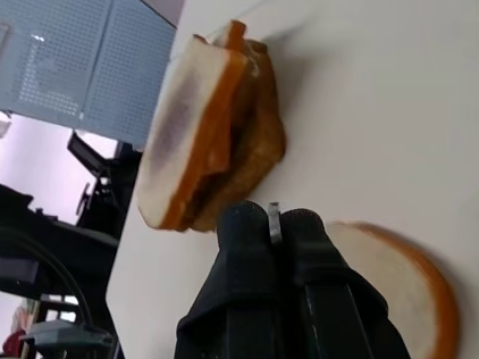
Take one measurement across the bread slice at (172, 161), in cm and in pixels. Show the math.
Actual size ≈ 13.5 cm
Endpoints: (147, 224), (218, 48)
Size in the image = √((218 − 147)² + (224 − 48)²) = 190 px
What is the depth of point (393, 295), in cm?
16.0
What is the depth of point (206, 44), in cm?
30.4
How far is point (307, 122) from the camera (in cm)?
27.2
